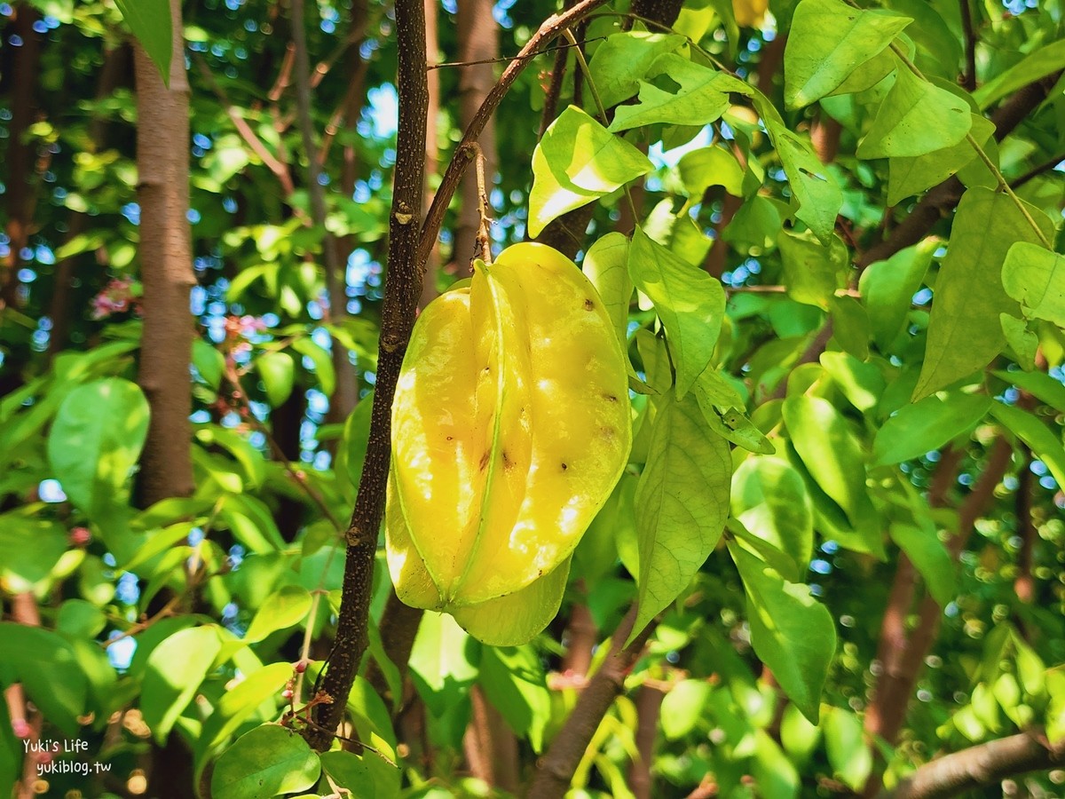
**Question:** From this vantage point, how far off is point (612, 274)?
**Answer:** Around 41.1 cm.

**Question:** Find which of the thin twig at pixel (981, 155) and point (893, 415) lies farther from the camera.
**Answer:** Point (893, 415).

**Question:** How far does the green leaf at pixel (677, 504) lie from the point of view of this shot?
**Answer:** Around 39.4 cm.

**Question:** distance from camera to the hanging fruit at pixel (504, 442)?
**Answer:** Around 36.6 cm.

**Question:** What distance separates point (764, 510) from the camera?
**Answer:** Around 53.0 cm.

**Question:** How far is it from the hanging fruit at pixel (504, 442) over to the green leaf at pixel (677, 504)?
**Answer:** Around 5.7 cm.

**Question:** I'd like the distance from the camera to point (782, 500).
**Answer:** Around 53.0 cm.

